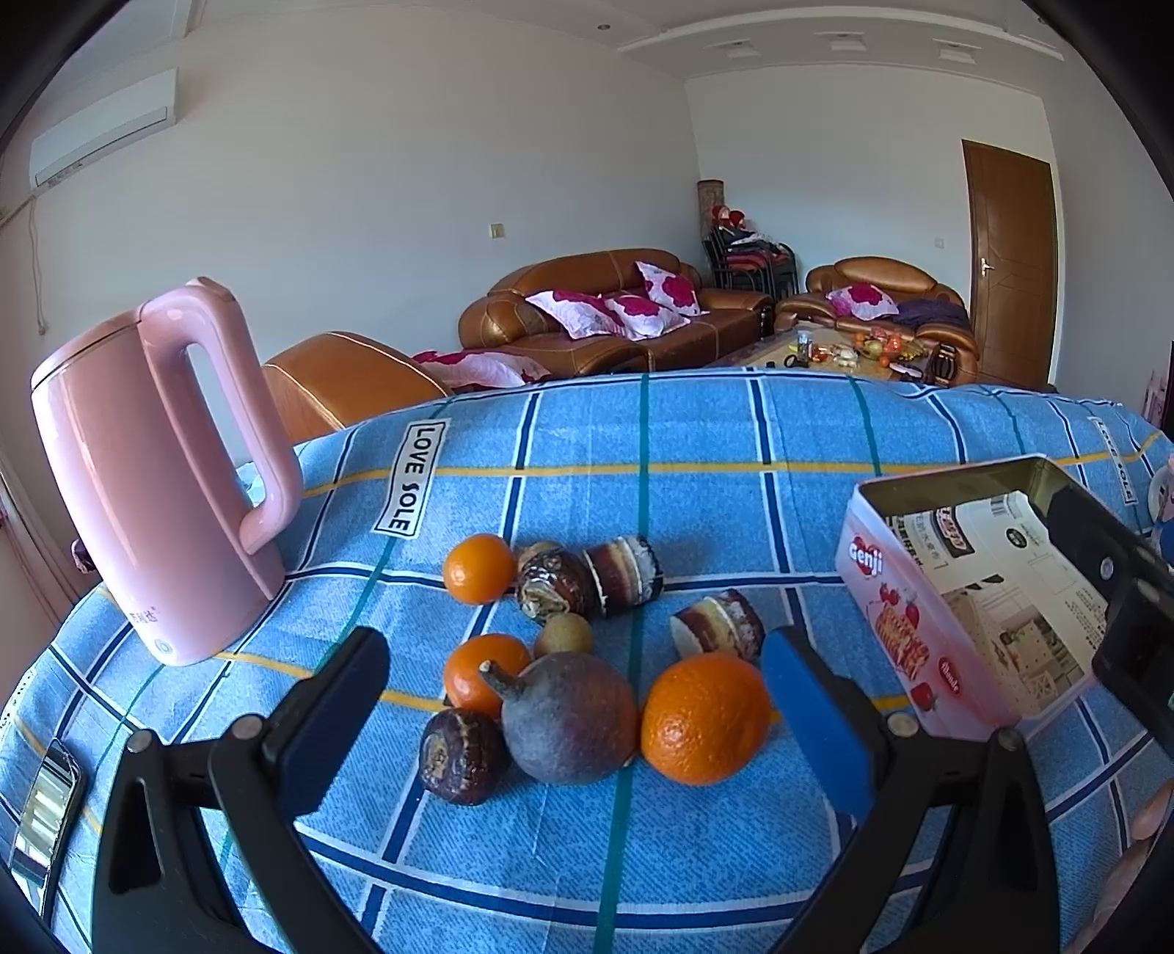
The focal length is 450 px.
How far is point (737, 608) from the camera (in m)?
0.169
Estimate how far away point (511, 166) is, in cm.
221.3
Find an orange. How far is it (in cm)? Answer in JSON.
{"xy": [706, 710], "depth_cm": 12.4}
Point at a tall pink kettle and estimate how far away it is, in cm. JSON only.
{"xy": [205, 561], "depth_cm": 20.8}
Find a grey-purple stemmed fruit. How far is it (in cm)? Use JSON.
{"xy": [569, 713], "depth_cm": 12.8}
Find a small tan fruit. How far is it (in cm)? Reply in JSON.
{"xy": [564, 634], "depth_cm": 18.6}
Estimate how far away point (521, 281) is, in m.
2.334
